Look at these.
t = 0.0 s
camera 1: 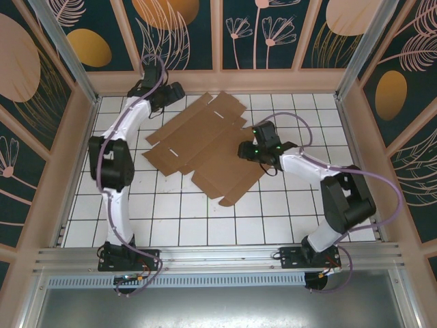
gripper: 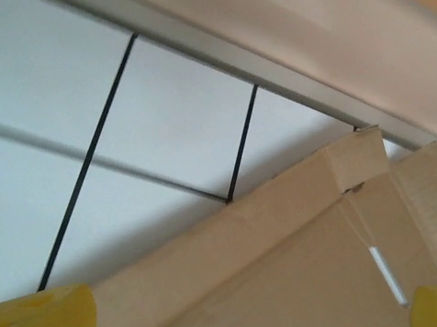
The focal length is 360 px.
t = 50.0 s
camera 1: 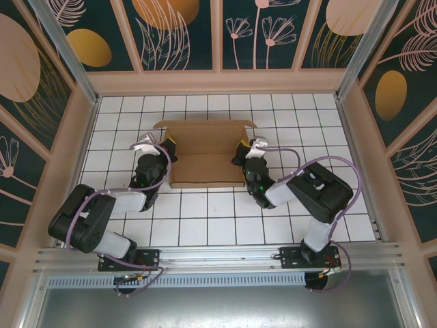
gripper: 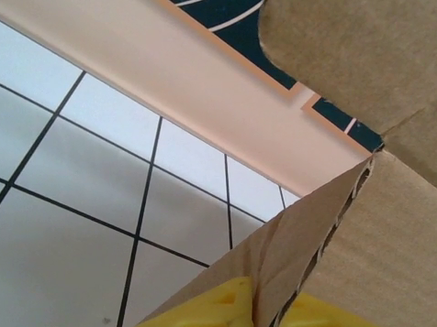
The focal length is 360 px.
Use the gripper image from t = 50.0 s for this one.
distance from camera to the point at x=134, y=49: 17.8 inches.
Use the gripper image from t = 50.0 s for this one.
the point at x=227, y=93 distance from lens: 19.2 inches.
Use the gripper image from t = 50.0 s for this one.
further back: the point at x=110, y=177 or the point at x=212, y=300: The point at x=110, y=177.
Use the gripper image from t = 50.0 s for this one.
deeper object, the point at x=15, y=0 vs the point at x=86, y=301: The point at x=15, y=0.
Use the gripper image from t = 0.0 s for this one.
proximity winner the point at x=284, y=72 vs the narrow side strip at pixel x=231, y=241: The narrow side strip at pixel x=231, y=241.
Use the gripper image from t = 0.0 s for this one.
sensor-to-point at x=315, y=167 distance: 10.9 inches.
